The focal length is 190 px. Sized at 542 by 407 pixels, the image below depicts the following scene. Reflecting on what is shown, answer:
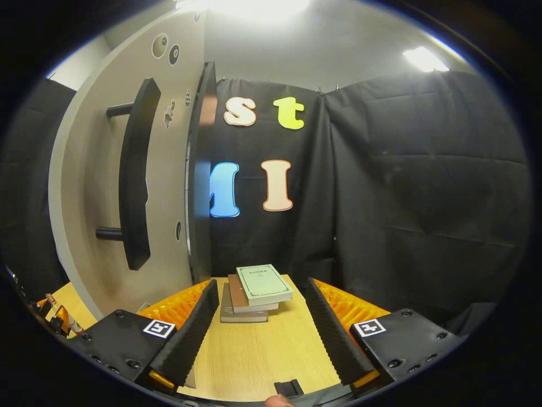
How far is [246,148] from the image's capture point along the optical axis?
87.1 cm

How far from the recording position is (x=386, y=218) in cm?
69.1

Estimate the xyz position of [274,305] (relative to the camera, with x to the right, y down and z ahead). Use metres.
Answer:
(0.015, 0.394, 0.522)

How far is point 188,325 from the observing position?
68 mm

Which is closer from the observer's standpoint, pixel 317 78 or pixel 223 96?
pixel 223 96

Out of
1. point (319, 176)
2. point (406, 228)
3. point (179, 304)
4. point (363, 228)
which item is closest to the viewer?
point (179, 304)

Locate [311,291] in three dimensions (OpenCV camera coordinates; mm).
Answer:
(34, 83, 129)

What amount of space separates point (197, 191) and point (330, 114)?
3.180 ft

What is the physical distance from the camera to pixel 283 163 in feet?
3.037

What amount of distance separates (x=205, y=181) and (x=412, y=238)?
85.1 centimetres

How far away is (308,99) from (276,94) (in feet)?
0.699

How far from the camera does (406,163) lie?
59.7 centimetres

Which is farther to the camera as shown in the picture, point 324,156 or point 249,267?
point 324,156

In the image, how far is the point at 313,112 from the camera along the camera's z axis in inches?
38.43

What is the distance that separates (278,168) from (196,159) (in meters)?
0.587

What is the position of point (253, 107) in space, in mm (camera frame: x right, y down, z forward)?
(-90, -622, 881)

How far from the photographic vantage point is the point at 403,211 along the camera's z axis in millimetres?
619

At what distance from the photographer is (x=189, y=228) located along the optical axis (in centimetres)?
36.9

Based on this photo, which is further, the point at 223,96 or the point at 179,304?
the point at 223,96

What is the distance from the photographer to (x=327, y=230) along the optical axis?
935mm

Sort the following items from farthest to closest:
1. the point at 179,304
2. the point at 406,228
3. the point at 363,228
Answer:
the point at 363,228 > the point at 406,228 > the point at 179,304

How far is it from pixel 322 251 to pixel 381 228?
36.4cm

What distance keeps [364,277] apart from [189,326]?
3.026 feet
